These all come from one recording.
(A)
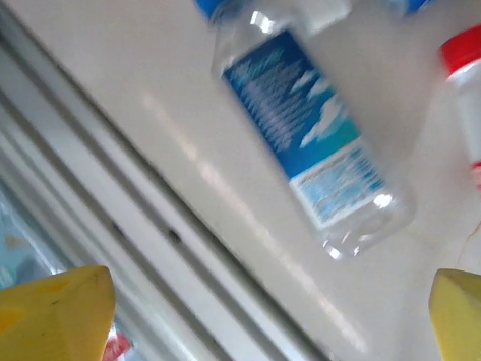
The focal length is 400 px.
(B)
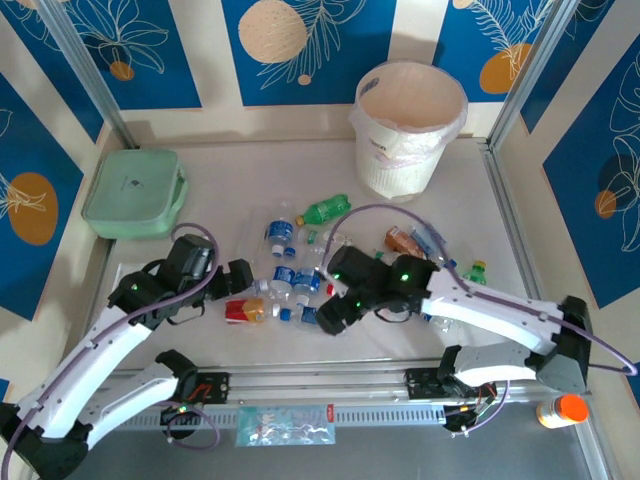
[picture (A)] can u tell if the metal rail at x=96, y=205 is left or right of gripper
left
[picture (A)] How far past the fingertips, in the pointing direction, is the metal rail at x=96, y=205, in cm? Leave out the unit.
15.3
